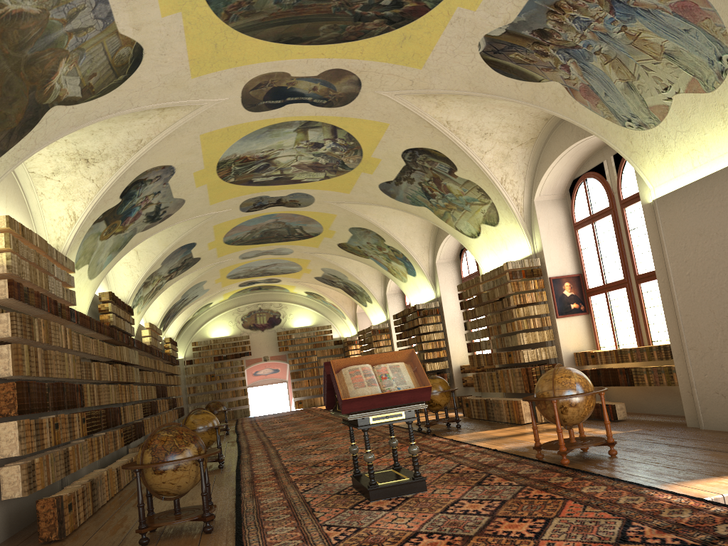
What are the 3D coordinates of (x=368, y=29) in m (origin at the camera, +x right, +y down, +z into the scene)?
(0.08, -4.35, 10.72)

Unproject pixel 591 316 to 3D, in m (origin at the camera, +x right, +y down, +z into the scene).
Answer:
(5.42, 0.73, 15.04)

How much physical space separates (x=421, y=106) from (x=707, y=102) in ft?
18.9

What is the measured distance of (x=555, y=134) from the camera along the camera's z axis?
1412 cm

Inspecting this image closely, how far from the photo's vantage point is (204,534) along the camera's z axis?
8.04 meters

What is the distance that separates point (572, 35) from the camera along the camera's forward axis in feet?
32.3

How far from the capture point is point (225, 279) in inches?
1258

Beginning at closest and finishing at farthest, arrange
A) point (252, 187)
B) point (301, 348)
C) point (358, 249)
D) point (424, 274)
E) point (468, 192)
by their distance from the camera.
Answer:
point (468, 192), point (252, 187), point (424, 274), point (358, 249), point (301, 348)

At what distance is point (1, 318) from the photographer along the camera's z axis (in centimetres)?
913

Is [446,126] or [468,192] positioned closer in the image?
[446,126]

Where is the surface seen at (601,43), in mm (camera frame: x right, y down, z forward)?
(3654, -3738, 9714)

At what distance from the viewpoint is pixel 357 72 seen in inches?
479

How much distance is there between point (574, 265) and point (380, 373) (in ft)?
27.6

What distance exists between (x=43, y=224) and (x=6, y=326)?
457 centimetres

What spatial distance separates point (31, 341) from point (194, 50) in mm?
5355

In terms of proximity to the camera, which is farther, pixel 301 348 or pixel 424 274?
pixel 301 348

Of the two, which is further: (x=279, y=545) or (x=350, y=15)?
(x=350, y=15)

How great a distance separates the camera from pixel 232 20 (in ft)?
32.0

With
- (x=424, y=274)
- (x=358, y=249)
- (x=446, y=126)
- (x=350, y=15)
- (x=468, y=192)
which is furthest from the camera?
(x=358, y=249)

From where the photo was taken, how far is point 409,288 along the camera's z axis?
25.5 m

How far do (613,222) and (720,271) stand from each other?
4197mm

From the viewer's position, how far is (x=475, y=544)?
5868 mm

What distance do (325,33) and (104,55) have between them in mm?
3639
